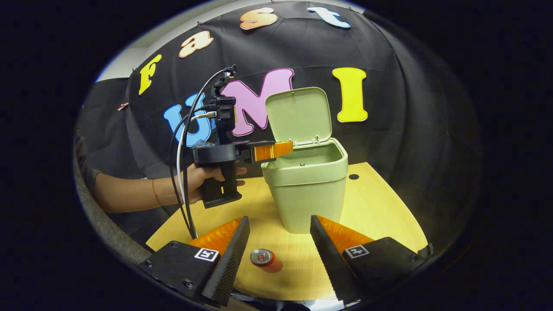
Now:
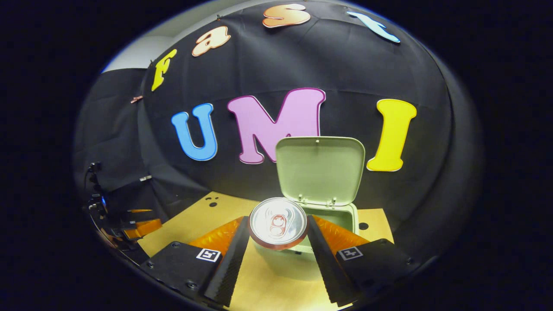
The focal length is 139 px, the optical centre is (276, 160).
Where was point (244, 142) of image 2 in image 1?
[235, 117]
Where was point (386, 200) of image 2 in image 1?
[367, 151]
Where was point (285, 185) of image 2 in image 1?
[277, 133]
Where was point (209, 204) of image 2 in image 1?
hidden
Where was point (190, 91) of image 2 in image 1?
[180, 86]
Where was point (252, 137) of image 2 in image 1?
[241, 111]
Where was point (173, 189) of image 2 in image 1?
hidden
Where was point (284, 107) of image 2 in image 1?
[264, 84]
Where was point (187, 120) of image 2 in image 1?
[180, 111]
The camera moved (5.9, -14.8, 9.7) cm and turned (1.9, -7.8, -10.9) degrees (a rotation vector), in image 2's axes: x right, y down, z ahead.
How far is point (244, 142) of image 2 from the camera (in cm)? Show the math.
In image 1: (235, 117)
Lens distortion: too large to triangulate
Estimated depth: about 52.6 cm
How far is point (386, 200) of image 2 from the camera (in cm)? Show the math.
In image 1: (367, 151)
Lens distortion: too large to triangulate
Estimated depth: about 47.2 cm
